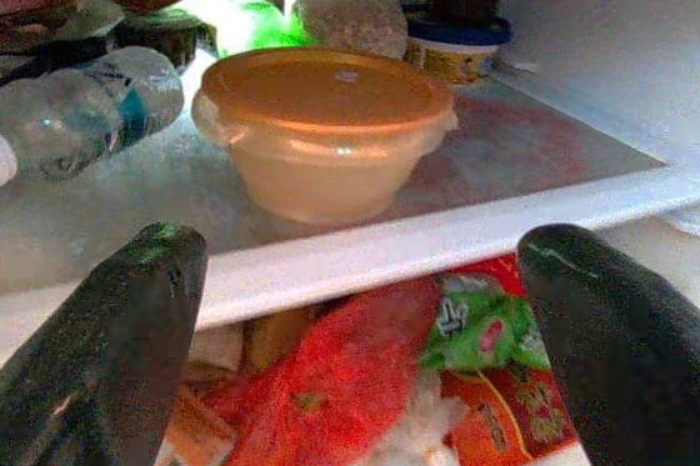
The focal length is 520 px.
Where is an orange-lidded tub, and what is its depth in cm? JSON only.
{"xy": [325, 130], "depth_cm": 21.8}
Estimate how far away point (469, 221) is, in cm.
27.7
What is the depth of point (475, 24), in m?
0.46
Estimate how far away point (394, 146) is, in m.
0.23
